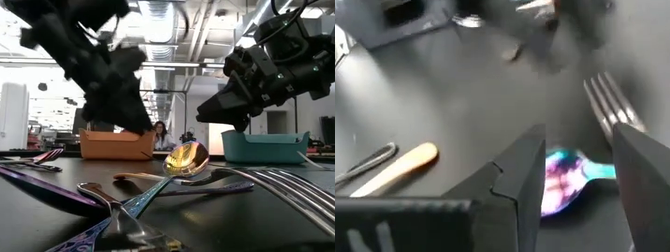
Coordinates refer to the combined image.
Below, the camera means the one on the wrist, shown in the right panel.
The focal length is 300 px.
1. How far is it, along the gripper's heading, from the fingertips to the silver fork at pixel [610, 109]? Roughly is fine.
11 centimeters.
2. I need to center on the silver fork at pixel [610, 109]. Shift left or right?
Right.
